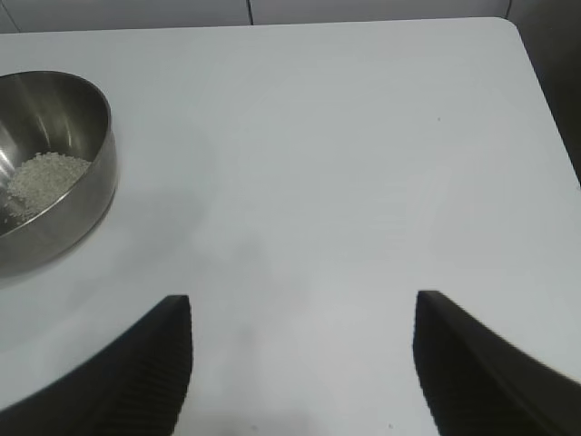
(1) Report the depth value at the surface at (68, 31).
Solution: approximately 64.8cm
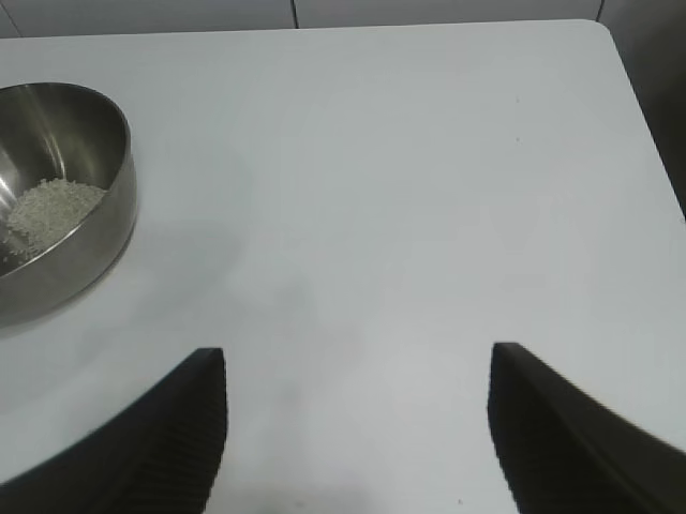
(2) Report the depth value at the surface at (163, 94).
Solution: approximately 56.2cm
